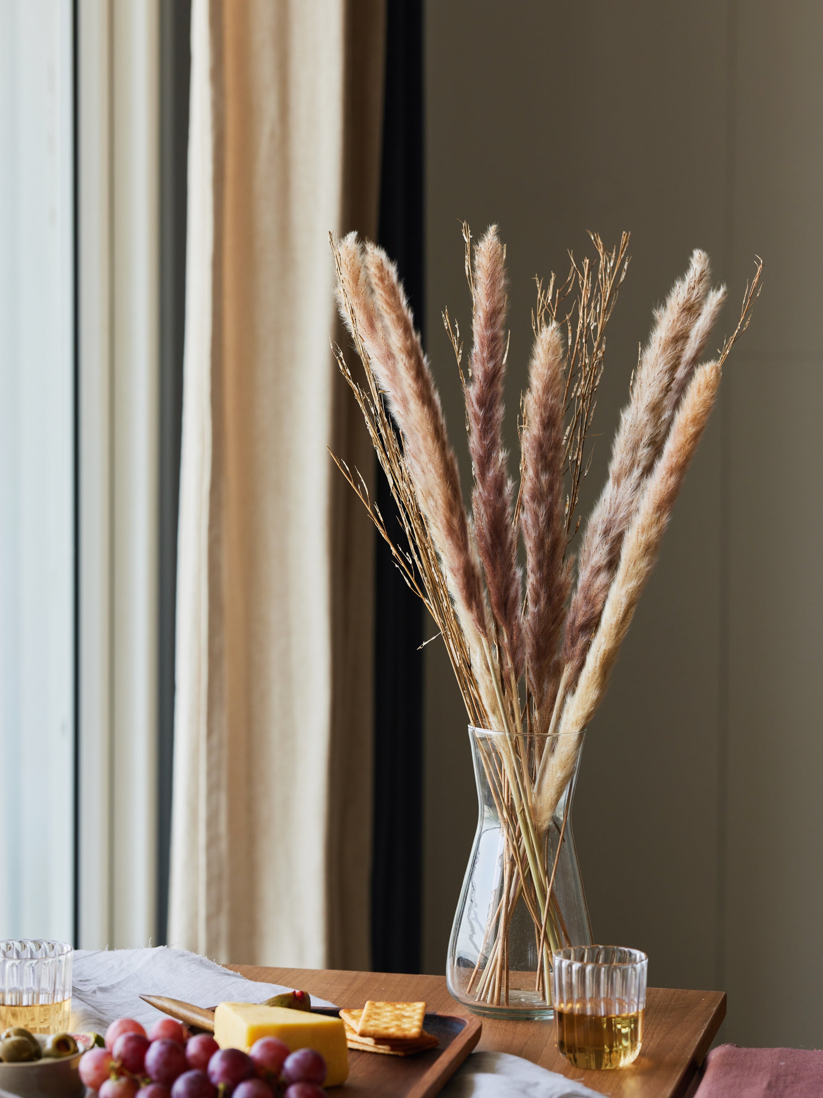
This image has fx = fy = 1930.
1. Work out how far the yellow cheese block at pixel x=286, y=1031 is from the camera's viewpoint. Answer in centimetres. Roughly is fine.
Depth: 126 centimetres.
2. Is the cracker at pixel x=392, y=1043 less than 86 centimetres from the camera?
nope
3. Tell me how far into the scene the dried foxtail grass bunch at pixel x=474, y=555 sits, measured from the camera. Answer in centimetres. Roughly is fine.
Depth: 145 centimetres.
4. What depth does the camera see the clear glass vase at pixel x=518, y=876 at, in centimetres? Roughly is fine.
About 145 centimetres from the camera.
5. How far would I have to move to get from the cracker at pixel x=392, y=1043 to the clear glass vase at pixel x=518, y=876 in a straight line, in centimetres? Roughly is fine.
18 centimetres
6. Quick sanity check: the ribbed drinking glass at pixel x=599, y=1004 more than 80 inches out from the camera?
nope
